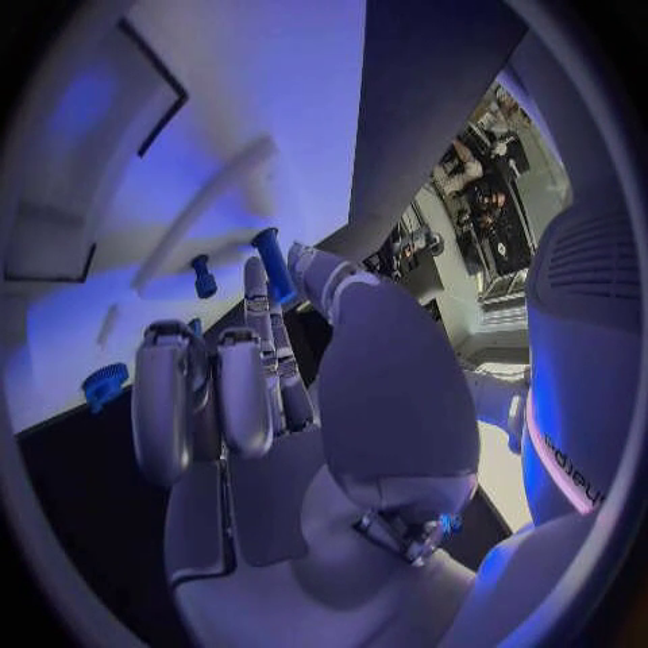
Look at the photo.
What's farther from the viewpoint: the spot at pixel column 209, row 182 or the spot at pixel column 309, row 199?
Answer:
The spot at pixel column 309, row 199.
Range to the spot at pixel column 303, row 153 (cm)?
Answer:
About 8.4 centimetres.
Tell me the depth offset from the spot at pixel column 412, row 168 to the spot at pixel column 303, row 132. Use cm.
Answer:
About -9.7 centimetres.
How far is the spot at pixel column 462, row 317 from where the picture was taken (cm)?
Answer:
About 260.5 centimetres.
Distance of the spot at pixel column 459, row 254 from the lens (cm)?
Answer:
About 251.4 centimetres.
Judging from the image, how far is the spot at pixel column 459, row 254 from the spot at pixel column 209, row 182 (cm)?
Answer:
About 360.1 centimetres.
